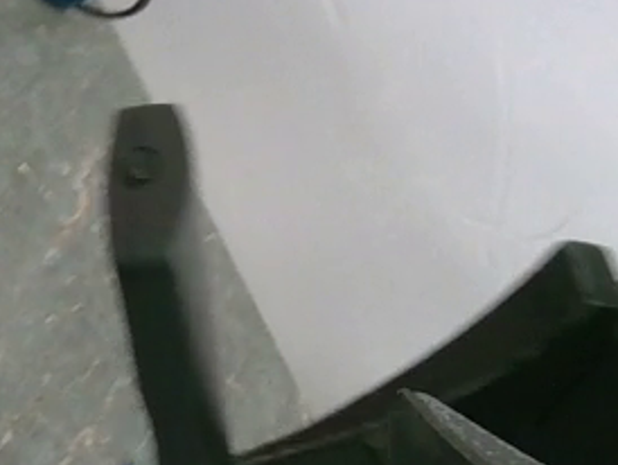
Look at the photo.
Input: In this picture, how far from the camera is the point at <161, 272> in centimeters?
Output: 12.1
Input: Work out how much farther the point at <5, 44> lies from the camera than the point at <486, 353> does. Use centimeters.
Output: 40.0
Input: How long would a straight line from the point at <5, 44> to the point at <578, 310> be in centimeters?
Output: 51.6
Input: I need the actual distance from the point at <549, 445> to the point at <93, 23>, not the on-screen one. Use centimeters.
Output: 63.1
